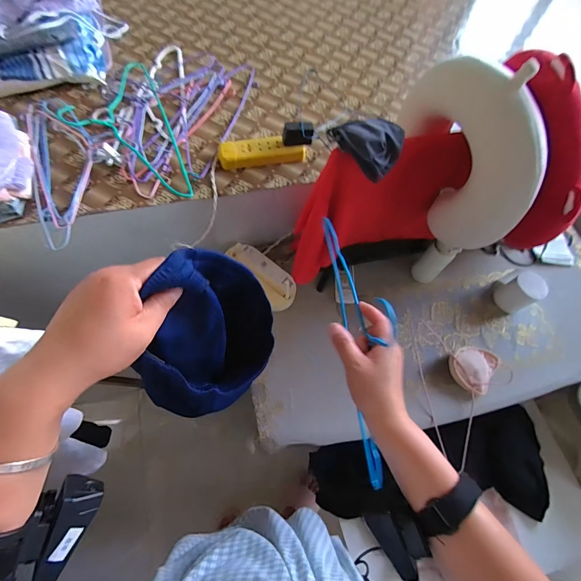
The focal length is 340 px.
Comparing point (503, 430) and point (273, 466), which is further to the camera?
point (273, 466)

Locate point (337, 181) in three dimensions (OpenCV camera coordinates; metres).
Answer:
(0.081, -0.188, 0.576)

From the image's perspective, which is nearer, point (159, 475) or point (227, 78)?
point (227, 78)

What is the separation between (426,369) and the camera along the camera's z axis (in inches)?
33.54

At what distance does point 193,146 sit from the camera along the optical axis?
32.27 inches

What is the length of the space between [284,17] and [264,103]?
0.449 metres

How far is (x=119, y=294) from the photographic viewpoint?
240 mm

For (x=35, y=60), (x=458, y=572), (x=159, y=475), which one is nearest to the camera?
(x=458, y=572)

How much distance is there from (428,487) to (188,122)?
893 millimetres

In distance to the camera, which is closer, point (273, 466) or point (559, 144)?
point (559, 144)

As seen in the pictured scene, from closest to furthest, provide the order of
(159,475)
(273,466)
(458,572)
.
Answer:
1. (458,572)
2. (273,466)
3. (159,475)

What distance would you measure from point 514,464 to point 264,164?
1034 mm

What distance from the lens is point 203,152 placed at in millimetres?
824

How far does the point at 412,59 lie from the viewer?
1046mm

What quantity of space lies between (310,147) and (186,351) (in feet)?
2.149

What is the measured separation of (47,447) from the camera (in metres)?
0.232

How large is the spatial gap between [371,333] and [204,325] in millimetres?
195

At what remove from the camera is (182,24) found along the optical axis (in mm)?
1038

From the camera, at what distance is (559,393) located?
39.84 inches

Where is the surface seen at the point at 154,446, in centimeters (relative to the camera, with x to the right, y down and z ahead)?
(-85.6, 98.4, 211.1)

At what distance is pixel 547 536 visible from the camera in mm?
1062

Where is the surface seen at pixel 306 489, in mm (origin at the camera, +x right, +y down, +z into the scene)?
(55, 699, 1177)

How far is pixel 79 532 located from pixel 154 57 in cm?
113.0
